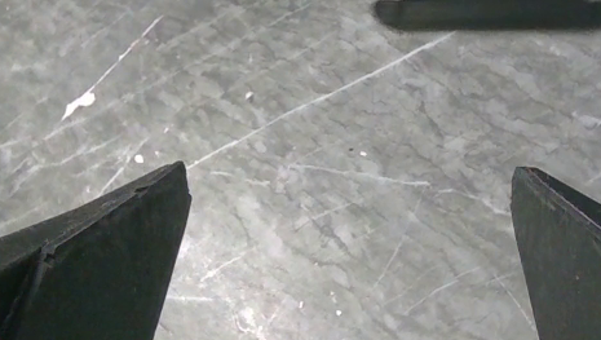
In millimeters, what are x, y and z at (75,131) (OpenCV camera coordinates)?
(-173, -32, 461)

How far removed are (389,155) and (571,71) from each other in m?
0.121

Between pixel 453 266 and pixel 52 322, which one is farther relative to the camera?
pixel 453 266

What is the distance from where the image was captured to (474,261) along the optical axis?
311 millimetres

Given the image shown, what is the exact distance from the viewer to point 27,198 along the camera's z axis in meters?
0.463

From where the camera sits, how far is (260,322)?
14.03 inches

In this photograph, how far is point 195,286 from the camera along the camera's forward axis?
382mm

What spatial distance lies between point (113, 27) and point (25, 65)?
0.299 feet

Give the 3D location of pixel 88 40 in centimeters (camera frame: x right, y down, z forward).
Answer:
(-17.5, -10.9, 48.3)

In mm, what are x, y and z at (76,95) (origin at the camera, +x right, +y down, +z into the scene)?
(-178, -62, 471)

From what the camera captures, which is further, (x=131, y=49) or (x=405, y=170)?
(x=131, y=49)

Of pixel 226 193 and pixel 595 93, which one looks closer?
pixel 595 93

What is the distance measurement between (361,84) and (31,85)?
0.294m

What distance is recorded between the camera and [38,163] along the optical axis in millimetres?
468

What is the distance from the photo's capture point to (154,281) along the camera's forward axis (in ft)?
0.449

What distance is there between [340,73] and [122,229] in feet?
0.905

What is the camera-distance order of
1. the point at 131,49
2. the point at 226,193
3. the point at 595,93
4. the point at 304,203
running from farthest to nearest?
the point at 131,49, the point at 226,193, the point at 304,203, the point at 595,93

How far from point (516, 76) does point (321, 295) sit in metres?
0.177

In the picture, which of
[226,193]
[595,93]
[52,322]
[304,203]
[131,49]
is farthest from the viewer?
[131,49]

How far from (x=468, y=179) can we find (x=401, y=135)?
51mm

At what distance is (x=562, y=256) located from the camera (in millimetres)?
107

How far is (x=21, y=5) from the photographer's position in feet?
1.741

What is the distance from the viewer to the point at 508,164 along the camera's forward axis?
31.5 centimetres
